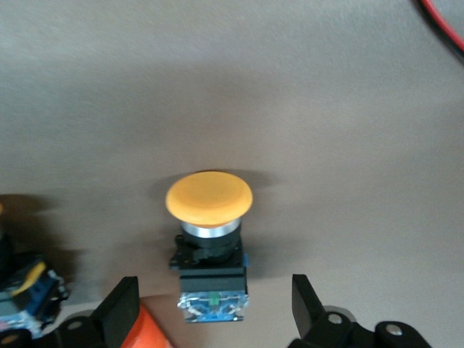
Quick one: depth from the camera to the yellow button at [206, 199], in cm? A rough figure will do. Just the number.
13
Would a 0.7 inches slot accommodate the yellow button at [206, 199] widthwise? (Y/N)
N
